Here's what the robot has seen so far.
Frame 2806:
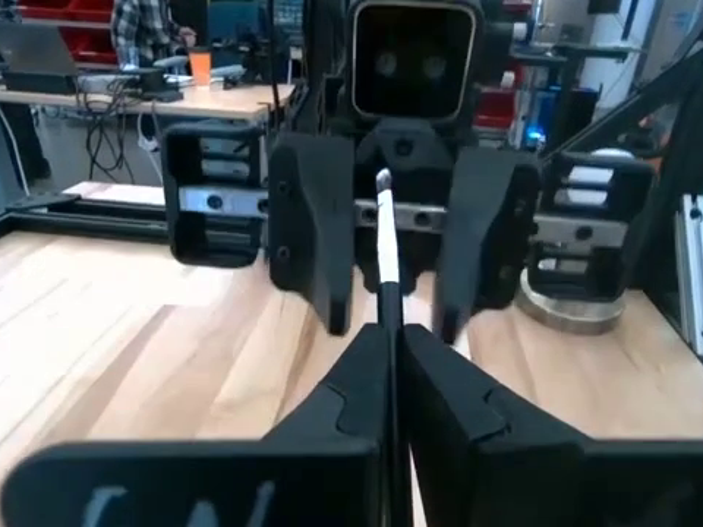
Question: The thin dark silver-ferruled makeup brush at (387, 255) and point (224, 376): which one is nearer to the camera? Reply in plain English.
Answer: The thin dark silver-ferruled makeup brush at (387, 255).

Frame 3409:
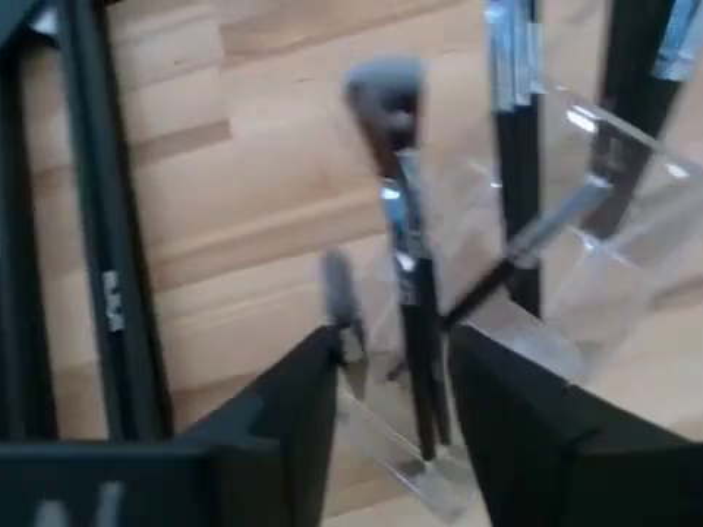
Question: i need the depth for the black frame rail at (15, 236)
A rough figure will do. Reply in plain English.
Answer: Maybe 23 cm.

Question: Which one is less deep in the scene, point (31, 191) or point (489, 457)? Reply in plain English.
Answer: Point (489, 457) is closer.

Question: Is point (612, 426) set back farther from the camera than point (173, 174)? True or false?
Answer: false

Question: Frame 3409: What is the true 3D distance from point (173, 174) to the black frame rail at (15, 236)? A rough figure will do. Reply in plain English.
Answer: It's about 8 cm.

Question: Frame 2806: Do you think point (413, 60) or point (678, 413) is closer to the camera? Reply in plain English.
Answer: Point (413, 60), by the look of it.

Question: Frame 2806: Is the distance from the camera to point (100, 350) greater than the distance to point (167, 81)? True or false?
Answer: false

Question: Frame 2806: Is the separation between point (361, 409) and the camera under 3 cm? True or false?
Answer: false

